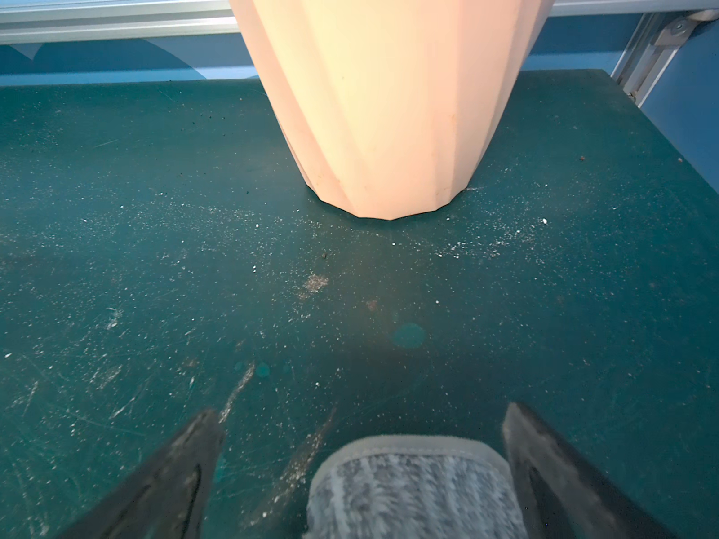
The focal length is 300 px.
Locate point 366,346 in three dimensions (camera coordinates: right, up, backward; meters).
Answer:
(0.004, -0.041, -0.177)

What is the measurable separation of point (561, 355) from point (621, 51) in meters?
0.381

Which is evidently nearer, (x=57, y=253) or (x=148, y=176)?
(x=57, y=253)

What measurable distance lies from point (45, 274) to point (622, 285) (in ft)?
1.297

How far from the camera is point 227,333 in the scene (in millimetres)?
185

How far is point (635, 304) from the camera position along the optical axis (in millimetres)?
186

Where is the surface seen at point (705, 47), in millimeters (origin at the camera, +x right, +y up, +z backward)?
(341, 204, -295)

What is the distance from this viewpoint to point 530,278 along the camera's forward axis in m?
0.198

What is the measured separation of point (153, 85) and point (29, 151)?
15.7 centimetres

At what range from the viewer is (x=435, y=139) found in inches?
6.53

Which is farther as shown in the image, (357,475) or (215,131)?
(215,131)

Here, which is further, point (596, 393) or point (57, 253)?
point (57, 253)

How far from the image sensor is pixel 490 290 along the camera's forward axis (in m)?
0.195

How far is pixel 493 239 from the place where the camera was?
8.57 inches

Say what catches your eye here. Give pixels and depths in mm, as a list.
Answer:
- cloth (410,491): 118 mm

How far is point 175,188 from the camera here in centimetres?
26.3

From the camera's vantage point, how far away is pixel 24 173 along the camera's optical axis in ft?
0.939

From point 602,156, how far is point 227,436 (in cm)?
34.4
